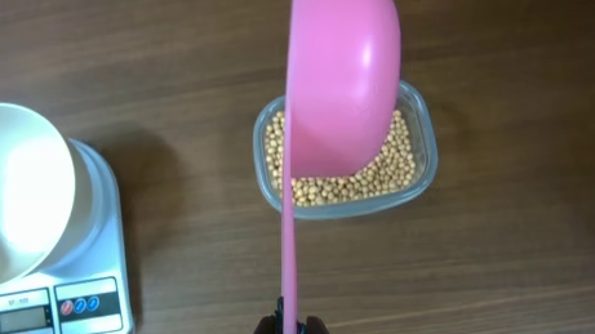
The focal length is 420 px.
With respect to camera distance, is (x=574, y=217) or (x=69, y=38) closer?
(x=574, y=217)

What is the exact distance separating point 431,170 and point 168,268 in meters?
0.282

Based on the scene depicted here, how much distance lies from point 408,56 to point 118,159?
13.50 inches

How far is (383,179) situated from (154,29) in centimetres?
32.4

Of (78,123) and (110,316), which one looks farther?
(78,123)

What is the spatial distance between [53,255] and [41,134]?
0.127m

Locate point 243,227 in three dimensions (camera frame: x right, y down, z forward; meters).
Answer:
(-0.057, 0.064, 0.438)

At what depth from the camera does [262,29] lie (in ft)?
1.605

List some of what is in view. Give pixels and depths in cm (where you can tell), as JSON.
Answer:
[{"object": "white scale", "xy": [58, 311], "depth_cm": 41.5}, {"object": "pink scoop", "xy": [343, 75]}, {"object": "clear plastic container", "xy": [426, 146]}]

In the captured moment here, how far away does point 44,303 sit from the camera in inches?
16.38

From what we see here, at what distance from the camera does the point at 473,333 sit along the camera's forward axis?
398 mm

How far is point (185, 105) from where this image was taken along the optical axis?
0.475m

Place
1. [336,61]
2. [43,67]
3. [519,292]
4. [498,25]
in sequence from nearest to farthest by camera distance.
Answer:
[336,61], [519,292], [498,25], [43,67]

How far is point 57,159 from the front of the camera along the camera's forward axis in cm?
42.5

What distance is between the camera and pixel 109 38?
502 millimetres

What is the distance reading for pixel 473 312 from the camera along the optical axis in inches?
15.82

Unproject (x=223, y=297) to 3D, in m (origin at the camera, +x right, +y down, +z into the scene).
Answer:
(-0.076, 0.134, 0.424)

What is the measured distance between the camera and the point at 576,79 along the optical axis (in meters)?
0.447
